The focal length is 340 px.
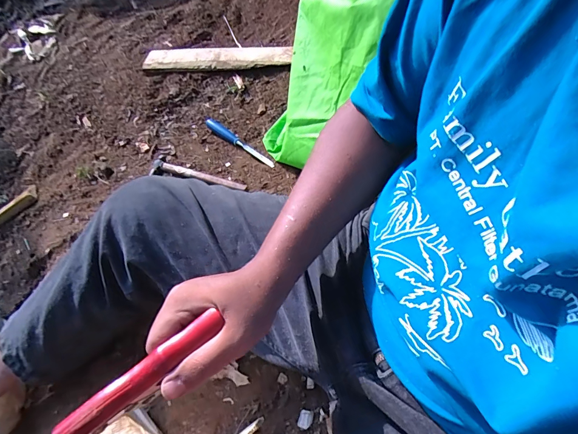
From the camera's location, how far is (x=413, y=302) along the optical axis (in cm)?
25.0

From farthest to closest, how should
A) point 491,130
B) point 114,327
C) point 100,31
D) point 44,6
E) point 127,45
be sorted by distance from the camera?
1. point 44,6
2. point 100,31
3. point 127,45
4. point 114,327
5. point 491,130

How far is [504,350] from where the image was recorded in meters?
0.212

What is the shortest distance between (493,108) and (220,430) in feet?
1.749

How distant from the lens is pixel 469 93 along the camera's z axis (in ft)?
0.705

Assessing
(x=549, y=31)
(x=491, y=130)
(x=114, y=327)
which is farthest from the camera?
(x=114, y=327)

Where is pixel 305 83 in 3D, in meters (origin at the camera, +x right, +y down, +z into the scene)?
(0.034, -0.270, 0.698)

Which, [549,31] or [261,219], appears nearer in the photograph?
[549,31]

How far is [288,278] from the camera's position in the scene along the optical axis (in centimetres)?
30.9

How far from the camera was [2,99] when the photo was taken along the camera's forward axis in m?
1.253

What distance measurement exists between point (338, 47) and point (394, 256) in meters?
0.480

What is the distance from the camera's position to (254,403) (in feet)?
1.700

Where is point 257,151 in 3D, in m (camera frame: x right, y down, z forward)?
(-0.073, -0.153, 0.810)

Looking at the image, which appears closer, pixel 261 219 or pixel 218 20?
pixel 261 219

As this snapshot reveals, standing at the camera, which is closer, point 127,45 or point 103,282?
point 103,282

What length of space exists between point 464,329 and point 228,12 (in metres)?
1.337

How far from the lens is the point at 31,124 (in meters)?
1.105

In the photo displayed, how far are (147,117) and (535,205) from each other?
0.969 m

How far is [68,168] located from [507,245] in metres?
1.026

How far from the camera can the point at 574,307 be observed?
17.6 centimetres

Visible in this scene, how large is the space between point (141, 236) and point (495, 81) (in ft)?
1.353

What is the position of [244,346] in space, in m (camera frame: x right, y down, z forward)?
(-0.033, 0.098, 0.262)

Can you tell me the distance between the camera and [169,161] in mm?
819
